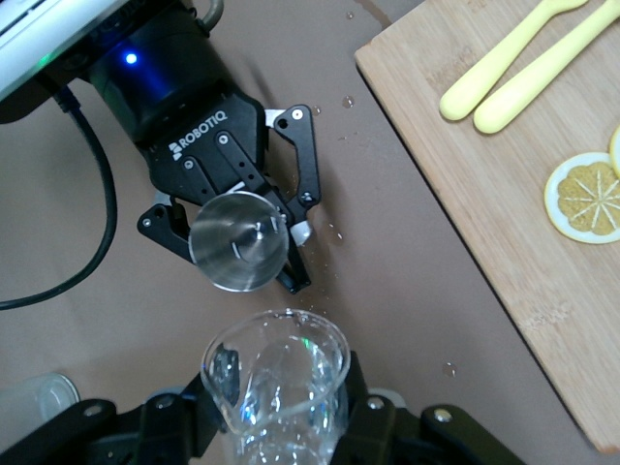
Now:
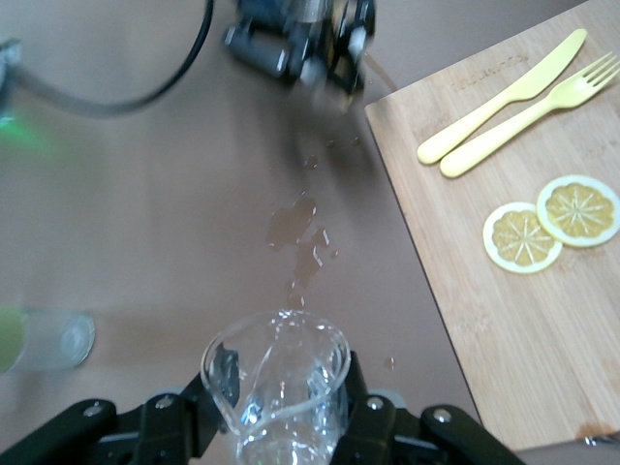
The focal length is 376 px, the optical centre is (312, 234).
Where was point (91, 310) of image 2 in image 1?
[63, 369]
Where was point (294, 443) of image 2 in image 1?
moved
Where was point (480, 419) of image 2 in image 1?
[573, 420]
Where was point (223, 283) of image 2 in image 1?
[220, 310]
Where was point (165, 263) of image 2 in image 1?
[139, 298]
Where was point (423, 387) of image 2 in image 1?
[495, 391]
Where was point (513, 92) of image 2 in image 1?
[555, 2]
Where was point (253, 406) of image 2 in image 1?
moved
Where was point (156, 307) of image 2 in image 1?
[144, 352]
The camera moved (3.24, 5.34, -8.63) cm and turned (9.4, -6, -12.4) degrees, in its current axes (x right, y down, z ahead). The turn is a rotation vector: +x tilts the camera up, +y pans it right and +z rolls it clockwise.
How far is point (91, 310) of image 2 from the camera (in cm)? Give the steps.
Same point in image 1: (63, 369)
Lens distortion: small
Corrected for the turn = (63, 369) rotated by (-9.4, 6, 12.4) degrees = (74, 377)
Shift in y = 377 - 310 = 67 px
Pixels from centre = 377 - 234 = 143 px
Depth = (focal length · move down - pixels from centre · move ahead) / shift = (376 · 5.34 - 143 · (-8.63)) / 67 = (2007.84 - (-1234.09)) / 67 = 3241.93 / 67 = 48.4 cm
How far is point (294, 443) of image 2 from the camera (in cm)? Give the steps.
Same point in image 1: it moved, so can't triangulate
Depth by eye ≈ 14.5 cm
